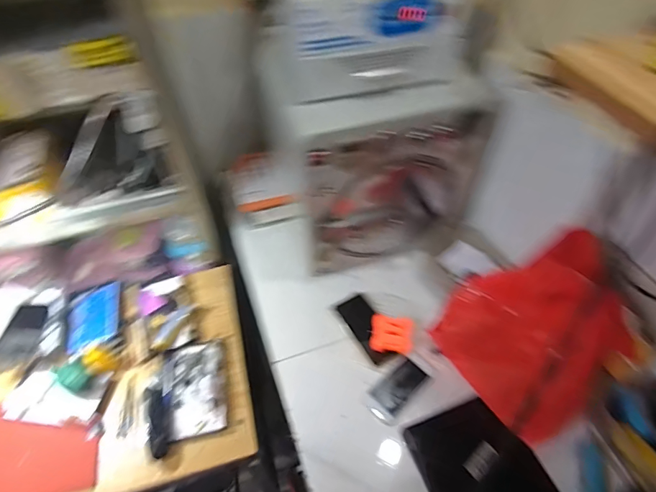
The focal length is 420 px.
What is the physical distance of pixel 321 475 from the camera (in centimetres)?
66.6

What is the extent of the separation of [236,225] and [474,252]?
0.54 meters

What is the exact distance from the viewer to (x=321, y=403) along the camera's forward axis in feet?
2.42

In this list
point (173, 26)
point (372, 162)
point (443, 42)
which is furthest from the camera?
point (173, 26)

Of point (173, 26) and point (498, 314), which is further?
point (173, 26)

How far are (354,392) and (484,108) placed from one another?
1.749 feet

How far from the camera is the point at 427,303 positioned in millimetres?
866

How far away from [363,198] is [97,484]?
686 mm

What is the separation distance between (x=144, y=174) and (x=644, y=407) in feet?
3.26

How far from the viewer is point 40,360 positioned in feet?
2.81

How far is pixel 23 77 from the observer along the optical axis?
25.67 inches

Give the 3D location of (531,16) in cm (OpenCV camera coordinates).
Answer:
(27.1, -30.6, 55.4)

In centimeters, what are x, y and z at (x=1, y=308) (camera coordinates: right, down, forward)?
(-67.3, 13.0, 85.8)

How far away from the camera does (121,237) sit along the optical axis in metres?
1.07

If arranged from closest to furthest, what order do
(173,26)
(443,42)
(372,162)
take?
(443,42) → (372,162) → (173,26)

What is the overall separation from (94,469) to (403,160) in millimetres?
778

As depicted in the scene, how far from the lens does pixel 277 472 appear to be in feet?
4.28

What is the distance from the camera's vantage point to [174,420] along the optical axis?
78.8 cm

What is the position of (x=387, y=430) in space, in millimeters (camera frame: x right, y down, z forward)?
(100, 312, 704)

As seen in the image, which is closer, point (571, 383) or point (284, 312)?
point (571, 383)

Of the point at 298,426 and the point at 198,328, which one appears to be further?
the point at 198,328

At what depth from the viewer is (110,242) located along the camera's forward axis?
3.507 feet

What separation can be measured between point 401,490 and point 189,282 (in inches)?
25.17
